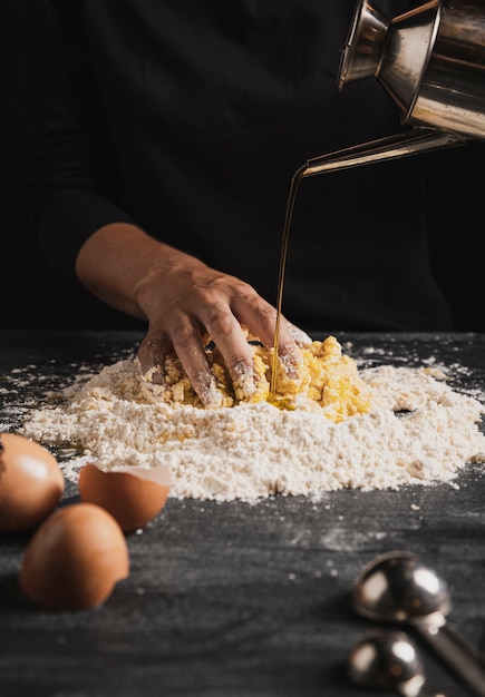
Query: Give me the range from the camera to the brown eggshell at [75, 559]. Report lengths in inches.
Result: 22.2
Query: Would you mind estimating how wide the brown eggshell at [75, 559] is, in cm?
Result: 4.7
